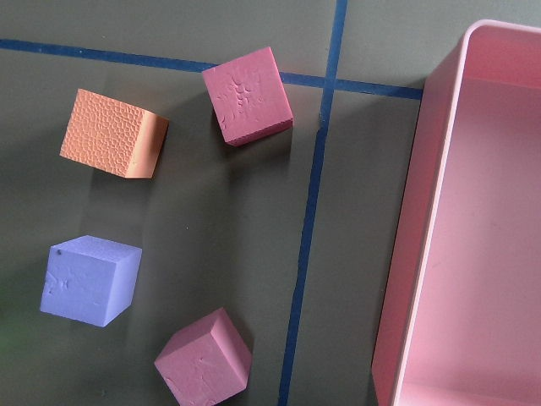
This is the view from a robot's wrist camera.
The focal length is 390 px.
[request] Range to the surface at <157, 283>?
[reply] Roughly 0.397m
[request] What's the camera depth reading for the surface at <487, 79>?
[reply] Roughly 0.359m
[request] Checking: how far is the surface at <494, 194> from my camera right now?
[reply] Roughly 0.369m
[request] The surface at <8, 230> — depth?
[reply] Roughly 0.402m
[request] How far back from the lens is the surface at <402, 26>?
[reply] Roughly 0.365m
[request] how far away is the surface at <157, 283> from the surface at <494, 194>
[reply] Roughly 0.340m
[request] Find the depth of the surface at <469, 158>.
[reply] Roughly 0.368m
